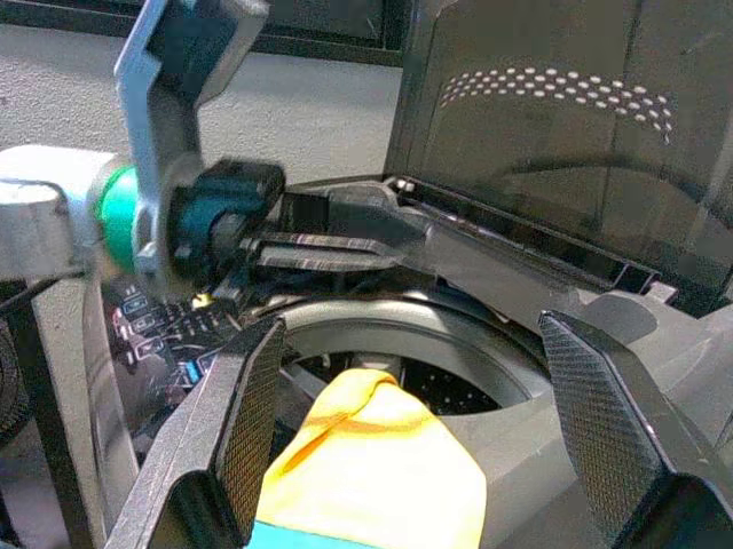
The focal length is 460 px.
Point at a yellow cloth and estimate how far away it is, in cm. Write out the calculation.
Location: (367, 458)
Endpoints: (276, 458), (472, 458)
Span in the image = 472 - 276 = 196 px
Actual span ~ 8.4 cm
Distance = focal length * actual span / span in the image = 460 * 8.4 / 196 = 19.7 cm
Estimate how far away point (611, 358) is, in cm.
8.4
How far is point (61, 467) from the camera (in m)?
0.70
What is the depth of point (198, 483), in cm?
6.8
